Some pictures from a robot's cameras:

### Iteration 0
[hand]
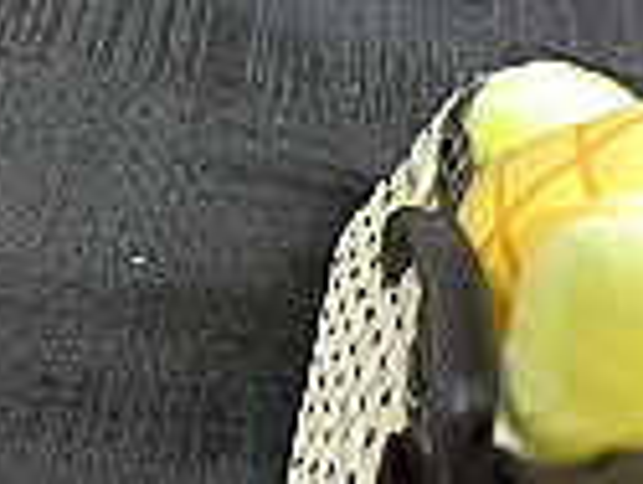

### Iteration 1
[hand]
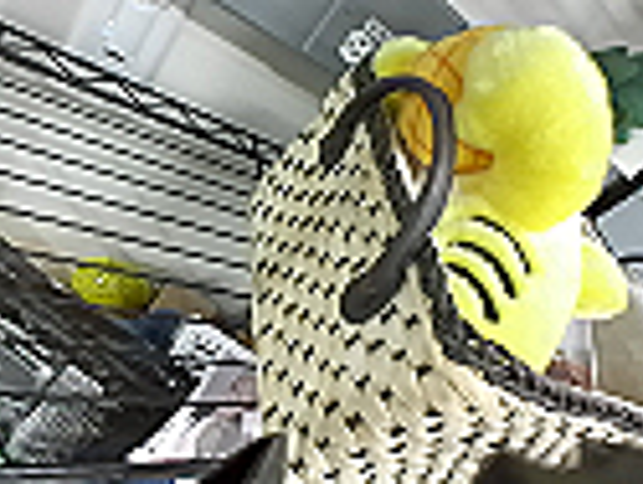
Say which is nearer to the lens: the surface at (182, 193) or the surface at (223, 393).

The surface at (223, 393) is nearer.

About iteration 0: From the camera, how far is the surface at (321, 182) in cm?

It's about 36.0 centimeters away.

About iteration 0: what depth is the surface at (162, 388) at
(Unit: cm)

Its depth is about 27.8 centimeters.

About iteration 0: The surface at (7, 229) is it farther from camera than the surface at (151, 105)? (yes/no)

No

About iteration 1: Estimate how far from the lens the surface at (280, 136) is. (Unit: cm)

Maybe 61.1 centimeters.

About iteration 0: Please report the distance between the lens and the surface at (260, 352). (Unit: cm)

The surface at (260, 352) sits about 30.1 centimeters away.

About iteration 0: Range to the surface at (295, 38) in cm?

The camera is 40.5 centimeters from the surface at (295, 38).

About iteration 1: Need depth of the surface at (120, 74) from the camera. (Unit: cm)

That's 50.6 centimeters.

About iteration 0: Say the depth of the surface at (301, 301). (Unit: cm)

Looks like 32.1 centimeters.

